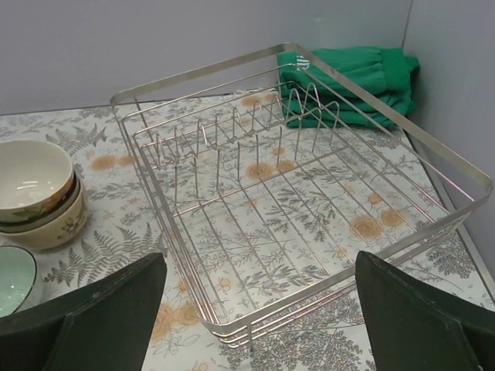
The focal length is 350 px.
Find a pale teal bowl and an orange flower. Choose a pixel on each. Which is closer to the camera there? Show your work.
Pale teal bowl: pixel (7, 266), depth ≈ 39.1 cm
Orange flower: pixel (365, 227), depth ≈ 44.7 cm
Comparison: 39.1 < 44.7
Closer to the camera: pale teal bowl
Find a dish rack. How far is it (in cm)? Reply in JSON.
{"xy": [268, 206], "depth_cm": 48.2}
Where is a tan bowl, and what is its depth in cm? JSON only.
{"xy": [56, 233], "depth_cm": 41.6}
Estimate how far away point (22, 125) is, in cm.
66.7
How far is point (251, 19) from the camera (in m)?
0.622
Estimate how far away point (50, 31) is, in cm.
61.6
